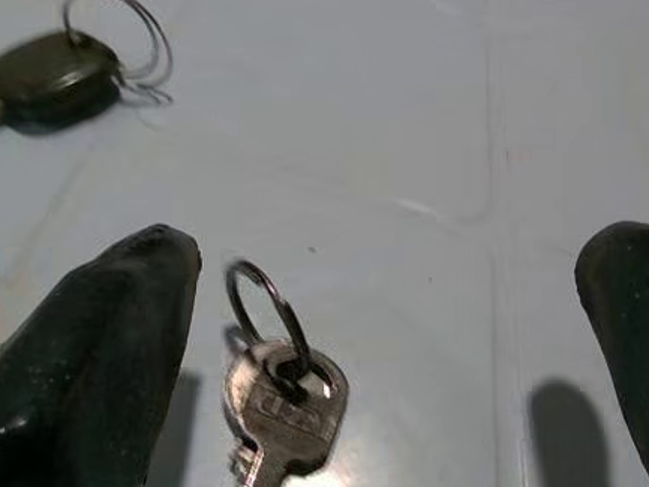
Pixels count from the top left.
How much is the distance from the black-headed key near [48, 83] to the small silver key near [278, 414]?
4.3 inches

How much is the distance from the spot at [261, 468] to the spot at [17, 137]?
4.4 inches

How much is the distance from the spot at [222, 86] to the spot at [339, 180]?
2.0 inches

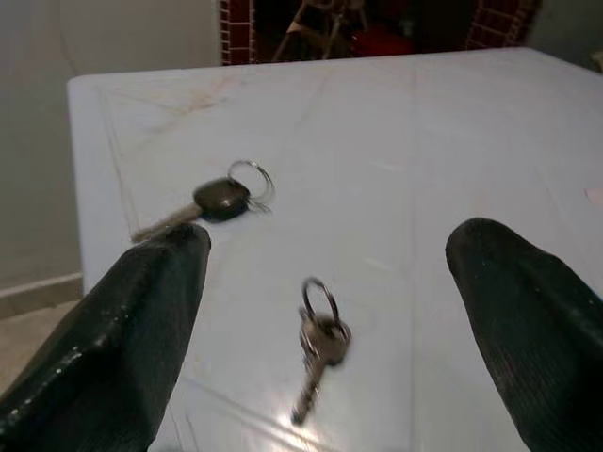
How much is the distance from the silver key near [319, 347] to the spot at [413, 147]?
9.2 inches

How much is the distance from the spot at [444, 208] to the black-headed key near [211, 201]?
6.5 inches

How much is the distance from the spot at [249, 340] to the spot at [533, 349]?
5.3 inches

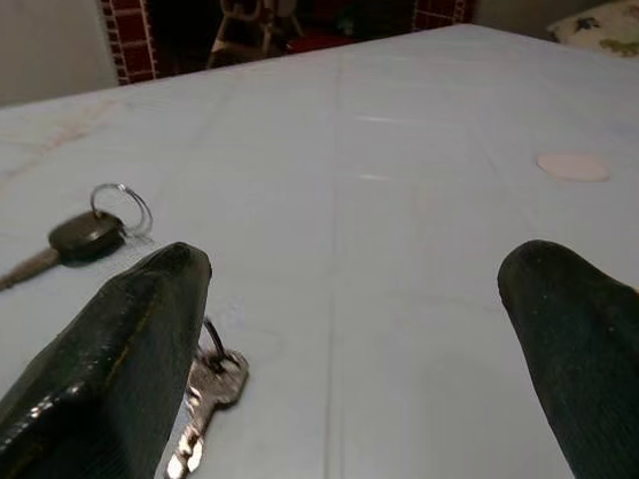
How much is the distance from the silver keys near [205, 406] to the spot at [342, 387]?
1.9 inches

How much is the distance from the spot at [199, 322] to the spot at [586, 279]?
2.9 inches

How much is the distance from the spot at [638, 180] to the spot at [117, 376]?
13.8 inches

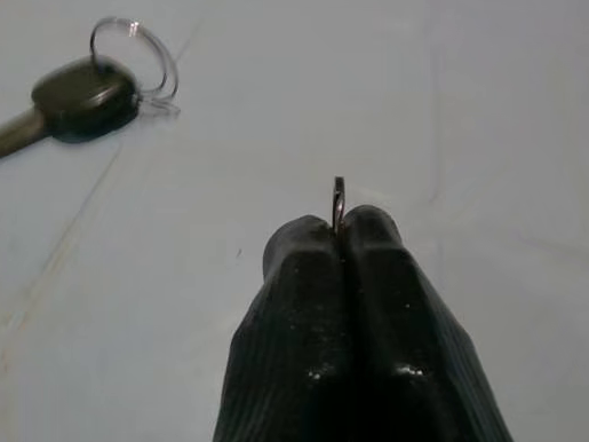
How much is the distance from the spot at [63, 253] to the spot at [61, 186]?
1.0 inches

How much is the distance from the spot at [445, 157] to the spot at [387, 174]?
0.9 inches

How much is the distance from the spot at [268, 133] to the spot at [17, 420]?
4.2 inches

